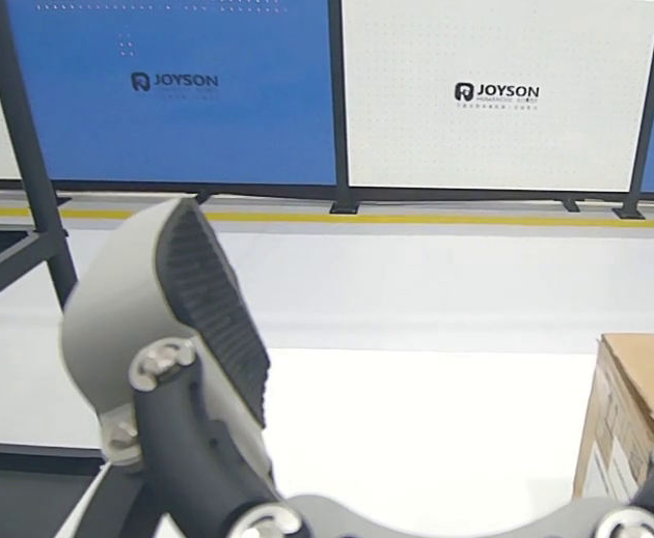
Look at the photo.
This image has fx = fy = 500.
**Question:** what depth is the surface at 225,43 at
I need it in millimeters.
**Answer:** 2236 millimeters

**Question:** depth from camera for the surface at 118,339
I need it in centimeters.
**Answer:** 9.4 centimeters

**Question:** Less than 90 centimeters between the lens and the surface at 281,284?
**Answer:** no

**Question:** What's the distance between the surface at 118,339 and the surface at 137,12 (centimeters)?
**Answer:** 254.3 centimeters

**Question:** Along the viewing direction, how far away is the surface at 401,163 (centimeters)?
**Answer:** 238.7 centimeters

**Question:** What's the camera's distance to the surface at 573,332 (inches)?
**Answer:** 60.7 inches

